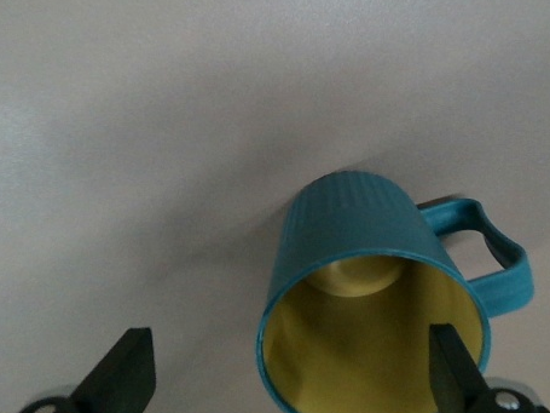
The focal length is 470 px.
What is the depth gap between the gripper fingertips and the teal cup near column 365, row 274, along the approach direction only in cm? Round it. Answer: Around 9cm forward.
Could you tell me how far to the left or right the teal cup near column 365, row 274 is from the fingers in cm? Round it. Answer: Just about 3cm to the right.
